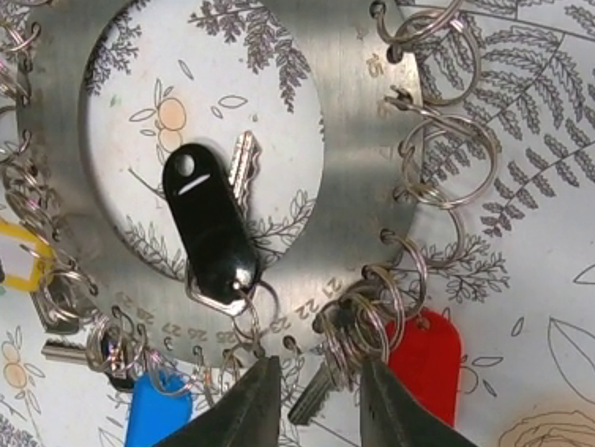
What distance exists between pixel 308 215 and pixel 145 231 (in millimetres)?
60

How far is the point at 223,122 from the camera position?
186 millimetres

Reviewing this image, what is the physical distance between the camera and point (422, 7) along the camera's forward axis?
0.507 feet

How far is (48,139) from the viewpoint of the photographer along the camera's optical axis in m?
0.213

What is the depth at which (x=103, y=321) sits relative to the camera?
21.9 centimetres

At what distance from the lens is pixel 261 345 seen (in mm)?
190

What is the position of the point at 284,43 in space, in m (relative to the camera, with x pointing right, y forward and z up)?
(-0.003, 0.173, 0.048)

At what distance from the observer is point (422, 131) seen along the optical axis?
0.513 feet

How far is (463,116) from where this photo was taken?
15.4 centimetres

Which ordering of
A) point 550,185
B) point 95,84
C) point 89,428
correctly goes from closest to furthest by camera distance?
point 550,185 < point 95,84 < point 89,428

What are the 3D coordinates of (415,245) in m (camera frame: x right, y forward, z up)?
(0.032, 0.164, -0.006)

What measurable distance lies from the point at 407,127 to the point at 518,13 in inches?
1.39

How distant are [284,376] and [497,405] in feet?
0.214

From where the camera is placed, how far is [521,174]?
150mm

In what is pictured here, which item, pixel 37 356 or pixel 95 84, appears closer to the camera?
pixel 95 84

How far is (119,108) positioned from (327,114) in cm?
7.3

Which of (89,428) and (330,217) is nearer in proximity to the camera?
(330,217)

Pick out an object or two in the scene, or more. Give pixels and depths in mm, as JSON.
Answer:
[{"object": "bare key blade", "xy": [311, 394], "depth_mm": 185}, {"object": "blue key", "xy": [155, 413], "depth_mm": 214}, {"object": "red key", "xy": [426, 365], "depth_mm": 163}]
